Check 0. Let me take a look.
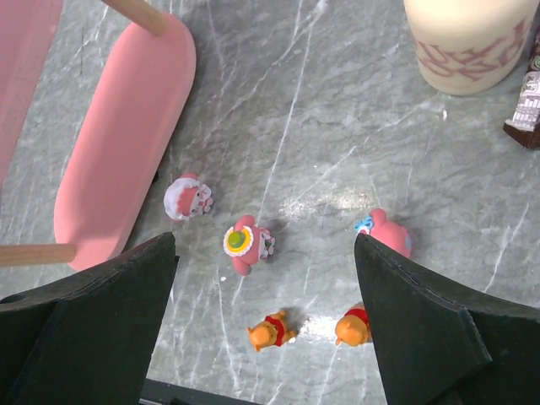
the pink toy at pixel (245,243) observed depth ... 32.1cm
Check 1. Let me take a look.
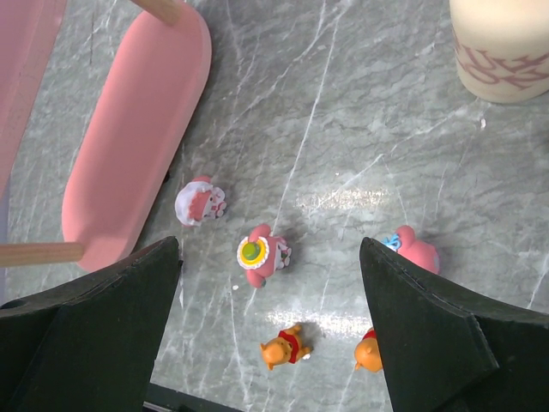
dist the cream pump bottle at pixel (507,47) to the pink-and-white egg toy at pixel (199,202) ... 28.6cm
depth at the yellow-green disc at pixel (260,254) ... 30.7cm
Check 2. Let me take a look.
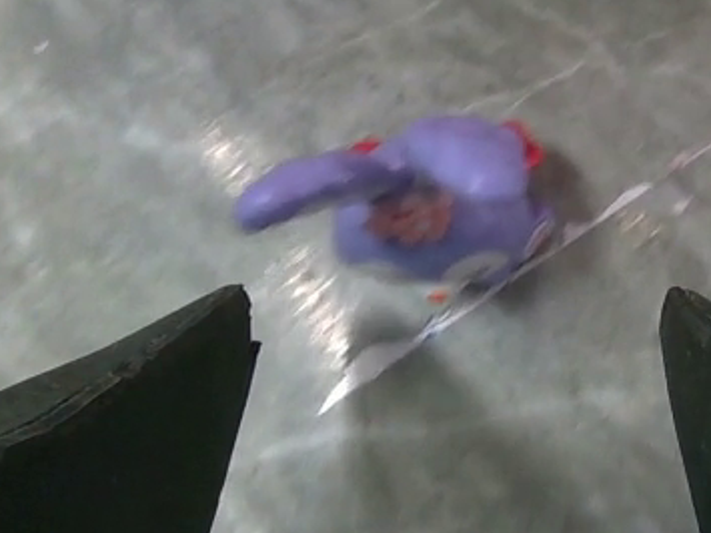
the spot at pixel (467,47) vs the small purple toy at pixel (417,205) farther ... the spot at pixel (467,47)
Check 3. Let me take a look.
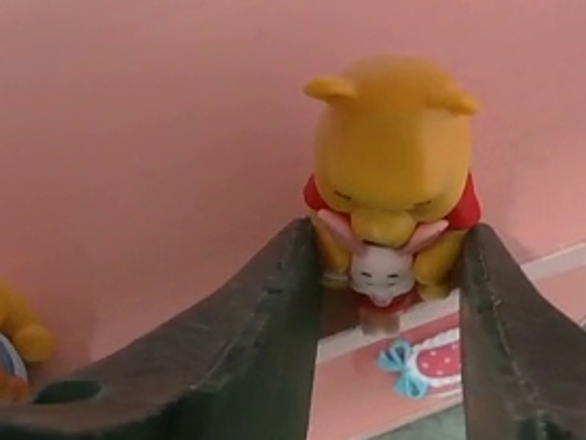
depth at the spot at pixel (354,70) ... 12.0cm
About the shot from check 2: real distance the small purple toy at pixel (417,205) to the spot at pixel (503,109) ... 6.9cm
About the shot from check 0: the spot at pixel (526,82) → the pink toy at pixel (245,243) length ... 26.7cm
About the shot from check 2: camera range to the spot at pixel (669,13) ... 17.3cm
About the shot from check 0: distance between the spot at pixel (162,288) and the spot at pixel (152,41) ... 43.4cm
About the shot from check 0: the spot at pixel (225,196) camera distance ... 40.5cm
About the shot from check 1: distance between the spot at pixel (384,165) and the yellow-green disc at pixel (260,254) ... 14.0cm
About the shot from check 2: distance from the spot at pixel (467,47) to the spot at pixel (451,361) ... 7.5cm
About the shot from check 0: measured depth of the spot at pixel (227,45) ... 42.7cm
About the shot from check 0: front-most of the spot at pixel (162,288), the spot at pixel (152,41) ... the spot at pixel (162,288)
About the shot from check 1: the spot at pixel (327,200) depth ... 33.6cm
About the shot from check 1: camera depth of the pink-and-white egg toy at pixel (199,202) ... 35.7cm
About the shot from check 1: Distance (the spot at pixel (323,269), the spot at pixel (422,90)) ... 18.8cm
